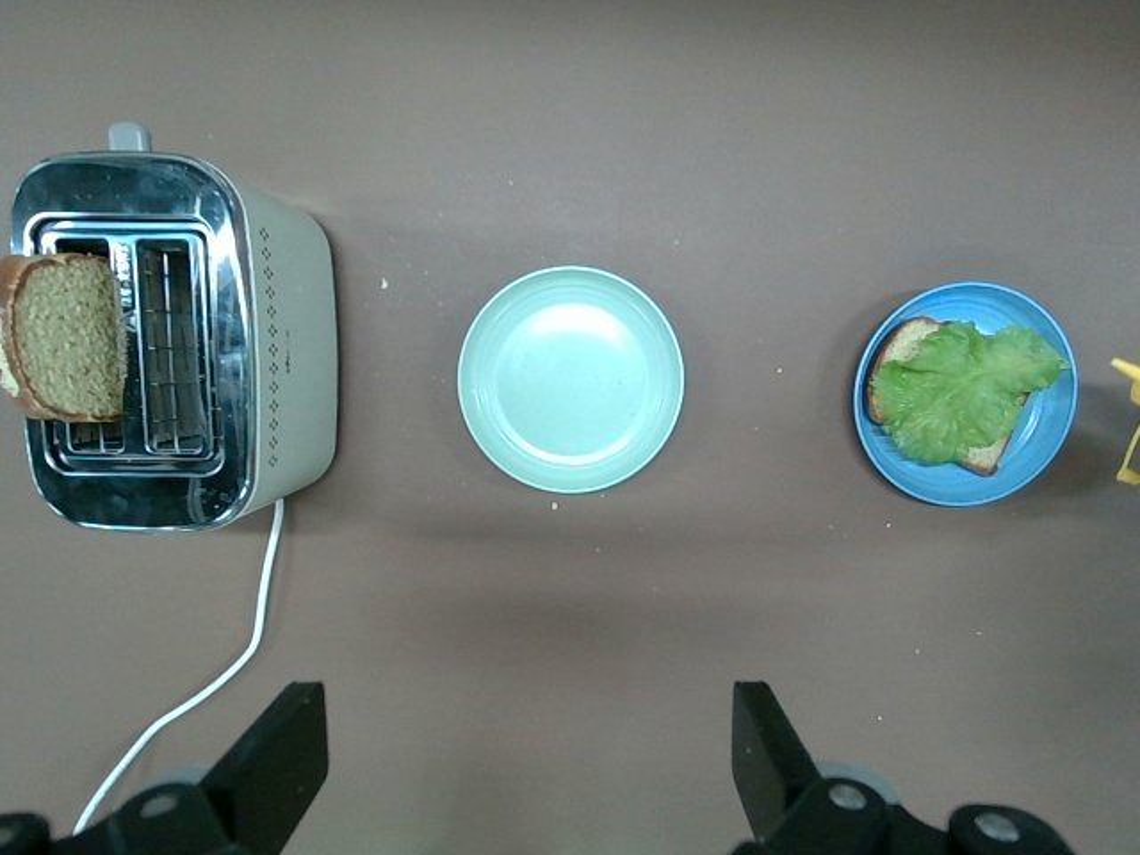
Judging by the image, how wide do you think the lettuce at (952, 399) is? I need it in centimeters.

Approx. 14.9 centimeters

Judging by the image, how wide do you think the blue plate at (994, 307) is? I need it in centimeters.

Approx. 19.5 centimeters

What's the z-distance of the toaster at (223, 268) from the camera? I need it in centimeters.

Approx. 44.4 centimeters

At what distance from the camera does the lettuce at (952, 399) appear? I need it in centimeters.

Approx. 59.4 centimeters

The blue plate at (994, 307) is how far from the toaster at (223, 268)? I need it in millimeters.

Approx. 623 millimeters

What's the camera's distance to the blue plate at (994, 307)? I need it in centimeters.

Approx. 60.9 centimeters

